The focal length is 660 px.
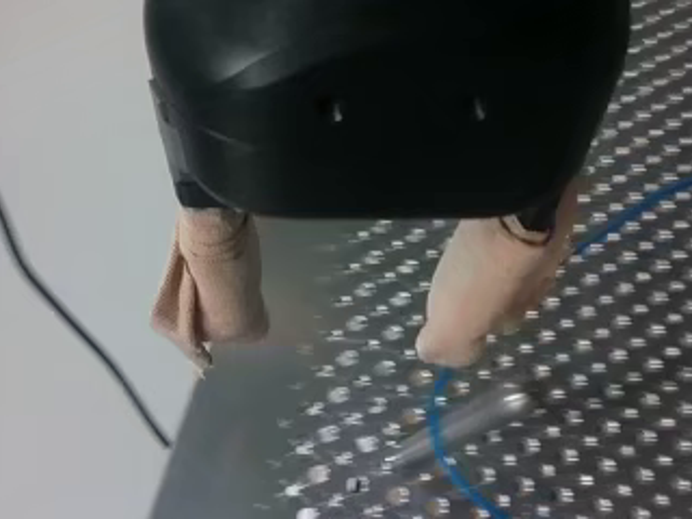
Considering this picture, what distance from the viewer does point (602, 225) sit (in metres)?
0.394

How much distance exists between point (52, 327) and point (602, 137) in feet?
1.121

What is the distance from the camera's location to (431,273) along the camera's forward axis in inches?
14.51

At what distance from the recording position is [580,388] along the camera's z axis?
35.3 centimetres

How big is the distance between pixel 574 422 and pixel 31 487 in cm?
27.0

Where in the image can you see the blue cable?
[435, 437]

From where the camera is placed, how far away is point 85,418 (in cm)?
31.6

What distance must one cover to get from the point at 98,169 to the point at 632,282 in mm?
310

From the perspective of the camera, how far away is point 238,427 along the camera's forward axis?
321 millimetres

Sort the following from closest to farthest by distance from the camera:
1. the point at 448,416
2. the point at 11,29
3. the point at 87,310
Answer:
1. the point at 448,416
2. the point at 87,310
3. the point at 11,29

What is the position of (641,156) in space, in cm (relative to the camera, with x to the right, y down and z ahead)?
(18.1, -6.3, 41.9)

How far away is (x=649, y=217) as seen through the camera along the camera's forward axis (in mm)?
401

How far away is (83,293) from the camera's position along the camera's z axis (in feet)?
1.119

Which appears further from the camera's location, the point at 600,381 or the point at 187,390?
the point at 600,381

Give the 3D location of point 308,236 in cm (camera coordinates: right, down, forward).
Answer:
(-2.1, -1.3, 36.8)

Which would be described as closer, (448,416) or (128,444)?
(448,416)

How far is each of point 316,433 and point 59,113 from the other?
0.783ft

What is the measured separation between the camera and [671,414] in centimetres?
35.4
